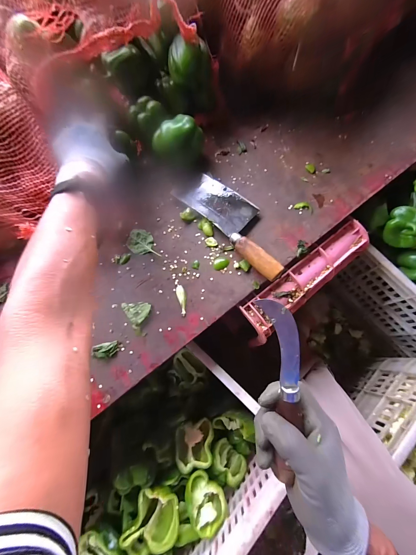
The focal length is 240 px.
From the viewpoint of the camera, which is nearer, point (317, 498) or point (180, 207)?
point (317, 498)

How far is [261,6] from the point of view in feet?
1.225

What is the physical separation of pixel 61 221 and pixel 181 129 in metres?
0.272

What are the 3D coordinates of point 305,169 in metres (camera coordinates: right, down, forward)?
(0.189, -0.209, 0.465)

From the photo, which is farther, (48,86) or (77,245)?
(48,86)

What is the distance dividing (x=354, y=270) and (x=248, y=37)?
51.1 centimetres

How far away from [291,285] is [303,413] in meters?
0.228

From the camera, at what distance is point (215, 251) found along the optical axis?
0.423 metres

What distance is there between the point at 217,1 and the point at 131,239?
16.34 inches

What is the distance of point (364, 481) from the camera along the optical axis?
11.95 inches

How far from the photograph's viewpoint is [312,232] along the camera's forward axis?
422 mm

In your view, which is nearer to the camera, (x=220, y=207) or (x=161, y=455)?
(x=220, y=207)

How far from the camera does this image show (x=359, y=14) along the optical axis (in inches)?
14.53

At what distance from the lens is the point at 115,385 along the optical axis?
36.6 cm

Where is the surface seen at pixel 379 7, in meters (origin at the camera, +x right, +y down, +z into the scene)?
(0.267, -0.420, 0.374)

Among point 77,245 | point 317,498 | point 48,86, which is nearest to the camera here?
point 317,498

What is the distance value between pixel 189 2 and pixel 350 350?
837mm

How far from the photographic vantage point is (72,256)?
0.786ft

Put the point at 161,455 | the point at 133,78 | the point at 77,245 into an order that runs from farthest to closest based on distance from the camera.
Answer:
the point at 161,455 → the point at 133,78 → the point at 77,245

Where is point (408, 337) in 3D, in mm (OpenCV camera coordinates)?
(476, 143, 571)

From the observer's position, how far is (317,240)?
42.5 cm

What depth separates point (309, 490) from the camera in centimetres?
19.2

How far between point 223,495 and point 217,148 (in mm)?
679
